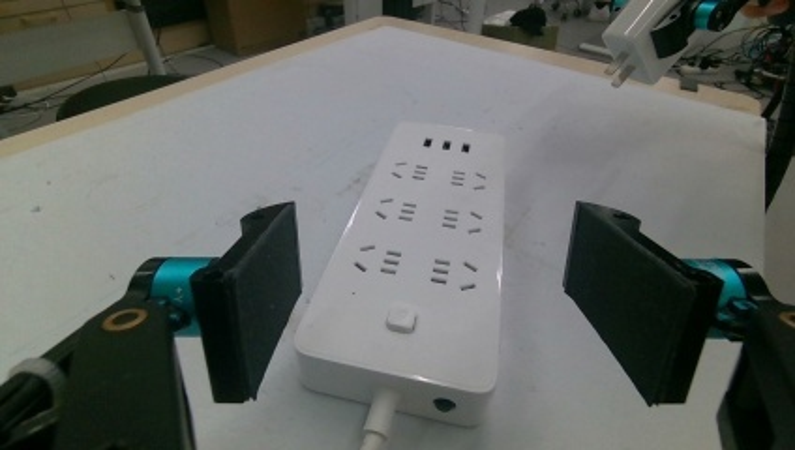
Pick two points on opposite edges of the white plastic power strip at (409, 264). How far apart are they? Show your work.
True span ~ 8.5 cm
Edges: (338, 247), (500, 286)
Apparent span = sqrt((500 - 338)**2 + (286 - 247)**2) = 167 px
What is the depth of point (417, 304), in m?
0.188
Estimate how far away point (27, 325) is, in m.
0.207
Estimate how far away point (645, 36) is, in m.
0.238
